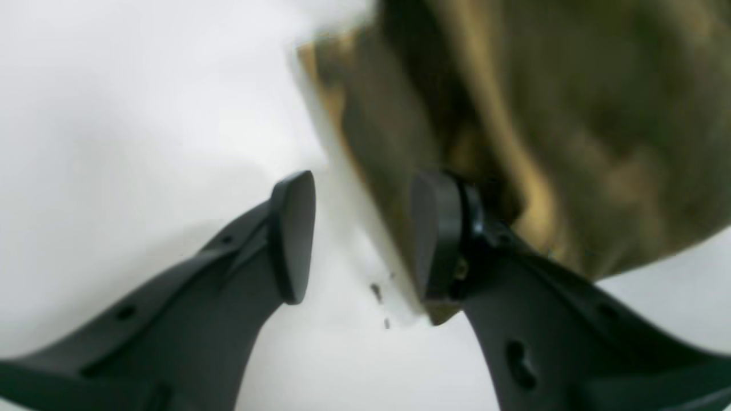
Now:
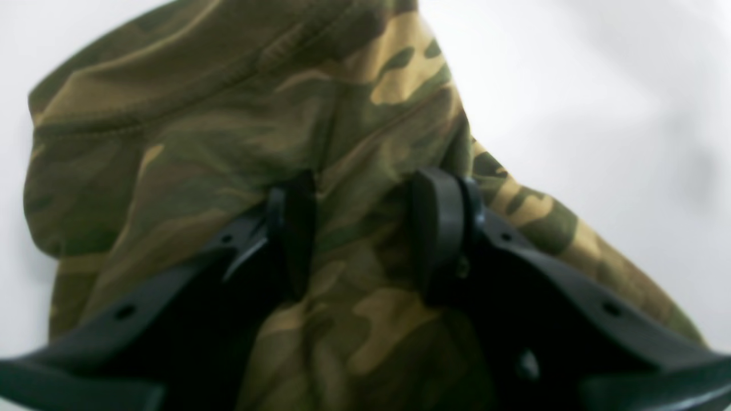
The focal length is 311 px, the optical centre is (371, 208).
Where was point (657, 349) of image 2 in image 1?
on the gripper
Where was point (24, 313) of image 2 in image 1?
[189, 242]
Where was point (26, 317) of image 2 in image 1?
[190, 245]
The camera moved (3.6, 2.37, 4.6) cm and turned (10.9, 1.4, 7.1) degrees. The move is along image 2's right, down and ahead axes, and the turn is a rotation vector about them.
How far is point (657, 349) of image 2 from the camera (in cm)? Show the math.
In image 1: it moves with the camera, so can't triangulate
Depth by eye ≈ 4.7 cm
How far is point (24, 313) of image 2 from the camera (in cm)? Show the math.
In image 1: (189, 242)
Lens distortion: too large to triangulate
Depth by eye ≈ 12.2 cm
